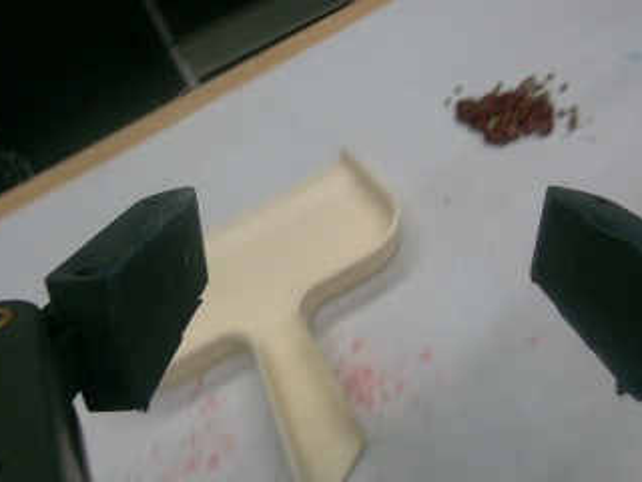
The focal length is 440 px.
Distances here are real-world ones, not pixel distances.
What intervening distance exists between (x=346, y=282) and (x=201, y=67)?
5.361ft

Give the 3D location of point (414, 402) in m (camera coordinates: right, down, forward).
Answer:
(0.039, 0.066, 0.177)

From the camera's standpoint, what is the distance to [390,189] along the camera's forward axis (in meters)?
0.25

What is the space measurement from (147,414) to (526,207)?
220mm

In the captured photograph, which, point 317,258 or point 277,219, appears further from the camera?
point 277,219

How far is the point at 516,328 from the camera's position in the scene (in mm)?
185

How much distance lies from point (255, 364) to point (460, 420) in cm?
9.9

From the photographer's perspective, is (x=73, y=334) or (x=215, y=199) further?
(x=215, y=199)

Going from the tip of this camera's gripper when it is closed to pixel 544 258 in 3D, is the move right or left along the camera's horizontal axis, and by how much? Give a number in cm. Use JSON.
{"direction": "right", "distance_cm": 4.1}

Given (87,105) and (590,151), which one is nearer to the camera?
(590,151)

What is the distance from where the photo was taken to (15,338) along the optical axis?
0.06 metres

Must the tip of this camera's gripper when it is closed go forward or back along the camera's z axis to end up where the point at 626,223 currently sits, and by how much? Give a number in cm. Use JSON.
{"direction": "back", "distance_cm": 2.7}

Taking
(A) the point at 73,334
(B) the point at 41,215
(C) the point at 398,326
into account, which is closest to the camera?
(A) the point at 73,334

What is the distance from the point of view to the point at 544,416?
0.16 m

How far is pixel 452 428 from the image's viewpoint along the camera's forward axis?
0.17m

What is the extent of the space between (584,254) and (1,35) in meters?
1.85

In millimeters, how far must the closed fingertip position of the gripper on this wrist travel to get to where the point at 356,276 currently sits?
119

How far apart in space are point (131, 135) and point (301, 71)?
194 millimetres

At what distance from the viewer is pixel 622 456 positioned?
0.14 m

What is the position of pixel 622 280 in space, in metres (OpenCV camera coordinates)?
(0.055, 0.007, 0.076)

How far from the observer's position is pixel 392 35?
41.7cm

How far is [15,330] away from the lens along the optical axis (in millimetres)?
65

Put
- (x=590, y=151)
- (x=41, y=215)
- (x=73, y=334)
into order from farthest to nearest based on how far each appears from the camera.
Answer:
(x=41, y=215)
(x=590, y=151)
(x=73, y=334)

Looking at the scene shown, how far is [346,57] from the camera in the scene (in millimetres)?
412

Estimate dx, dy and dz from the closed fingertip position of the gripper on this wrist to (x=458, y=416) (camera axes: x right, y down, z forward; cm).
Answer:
(4.3, 7.3, 6.0)

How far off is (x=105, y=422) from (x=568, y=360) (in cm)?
21.5

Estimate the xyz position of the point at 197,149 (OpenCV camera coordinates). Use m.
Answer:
(-0.103, -0.077, 0.372)
